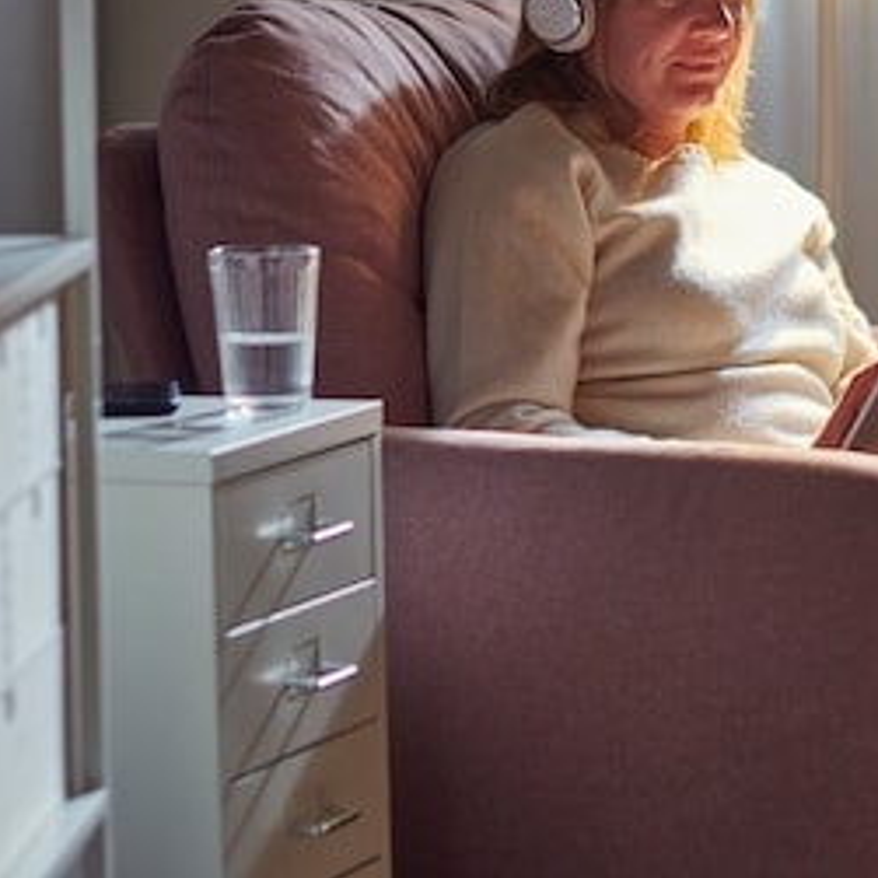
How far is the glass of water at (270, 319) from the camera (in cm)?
263.9
